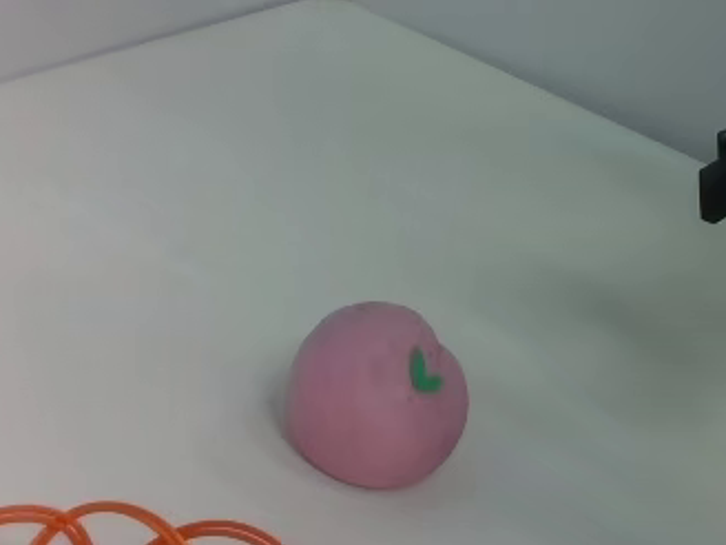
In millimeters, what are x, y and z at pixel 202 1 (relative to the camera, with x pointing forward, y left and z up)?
(771, 90, 153)

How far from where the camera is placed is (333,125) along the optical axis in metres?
0.72

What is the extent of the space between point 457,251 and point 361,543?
22.6cm

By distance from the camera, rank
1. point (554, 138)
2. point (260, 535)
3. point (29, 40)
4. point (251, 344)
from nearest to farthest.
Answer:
point (260, 535), point (251, 344), point (29, 40), point (554, 138)

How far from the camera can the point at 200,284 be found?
543 millimetres

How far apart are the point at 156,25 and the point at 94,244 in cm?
22.9

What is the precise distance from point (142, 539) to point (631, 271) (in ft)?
1.10

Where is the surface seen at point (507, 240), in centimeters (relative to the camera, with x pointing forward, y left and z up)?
(65.6, -7.1, 1.6)

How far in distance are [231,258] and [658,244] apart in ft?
0.82

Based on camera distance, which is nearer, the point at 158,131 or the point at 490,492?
the point at 490,492

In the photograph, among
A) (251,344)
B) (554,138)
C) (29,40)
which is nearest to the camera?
(251,344)

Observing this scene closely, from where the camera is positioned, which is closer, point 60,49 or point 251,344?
point 251,344

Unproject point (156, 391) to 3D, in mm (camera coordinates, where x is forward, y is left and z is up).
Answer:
(473, 71, -41)

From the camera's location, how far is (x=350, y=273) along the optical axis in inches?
22.97

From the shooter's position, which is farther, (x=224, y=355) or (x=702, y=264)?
(x=702, y=264)

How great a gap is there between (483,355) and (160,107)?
0.23m

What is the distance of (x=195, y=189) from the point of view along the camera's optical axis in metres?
0.61

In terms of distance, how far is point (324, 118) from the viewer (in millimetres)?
726

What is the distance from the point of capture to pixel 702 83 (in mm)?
821

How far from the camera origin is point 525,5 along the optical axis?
0.85 meters

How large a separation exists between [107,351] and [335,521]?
108mm

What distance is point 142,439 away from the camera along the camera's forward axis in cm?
44.9

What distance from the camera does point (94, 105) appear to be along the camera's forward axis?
66.0 cm
